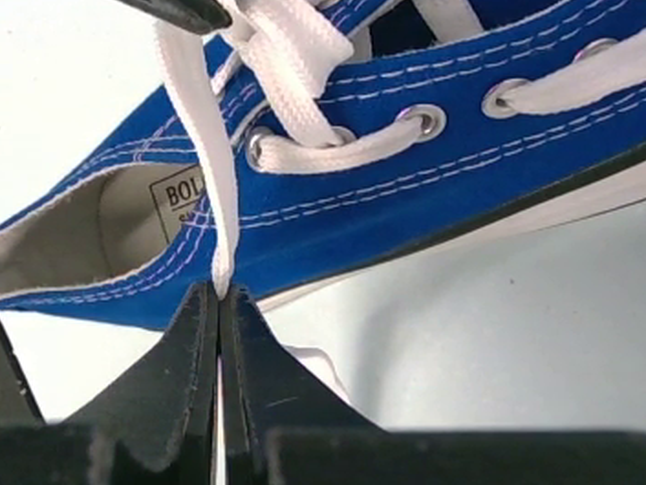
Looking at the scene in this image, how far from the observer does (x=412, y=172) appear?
149 mm

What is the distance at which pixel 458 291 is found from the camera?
0.199 metres

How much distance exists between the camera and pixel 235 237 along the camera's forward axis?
13.3 cm

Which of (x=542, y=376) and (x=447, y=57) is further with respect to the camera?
(x=542, y=376)

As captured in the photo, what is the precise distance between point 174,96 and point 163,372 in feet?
0.176

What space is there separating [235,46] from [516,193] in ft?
0.230

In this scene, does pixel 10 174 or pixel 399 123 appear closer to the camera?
pixel 399 123

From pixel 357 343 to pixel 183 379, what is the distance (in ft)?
0.424

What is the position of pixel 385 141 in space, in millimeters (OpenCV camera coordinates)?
(11, -19, 136)

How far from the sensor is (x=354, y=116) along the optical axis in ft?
0.447

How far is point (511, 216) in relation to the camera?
16.6 cm

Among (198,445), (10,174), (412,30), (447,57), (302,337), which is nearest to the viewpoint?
(198,445)

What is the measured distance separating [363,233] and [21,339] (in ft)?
0.686

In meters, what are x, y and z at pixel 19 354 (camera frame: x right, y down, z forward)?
(-0.137, 0.051, 0.310)

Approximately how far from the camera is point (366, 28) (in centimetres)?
14.2

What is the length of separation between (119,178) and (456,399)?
0.404 feet

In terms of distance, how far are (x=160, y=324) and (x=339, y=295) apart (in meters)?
0.054

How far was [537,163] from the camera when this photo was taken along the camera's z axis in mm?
151

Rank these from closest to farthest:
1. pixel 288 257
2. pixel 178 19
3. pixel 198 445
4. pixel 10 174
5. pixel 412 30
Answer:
1. pixel 198 445
2. pixel 178 19
3. pixel 412 30
4. pixel 288 257
5. pixel 10 174

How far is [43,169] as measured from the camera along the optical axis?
0.936ft

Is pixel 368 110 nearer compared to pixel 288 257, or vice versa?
pixel 368 110

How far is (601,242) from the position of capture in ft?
0.586

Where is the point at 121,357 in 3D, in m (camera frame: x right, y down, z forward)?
(-0.079, 0.045, 0.274)
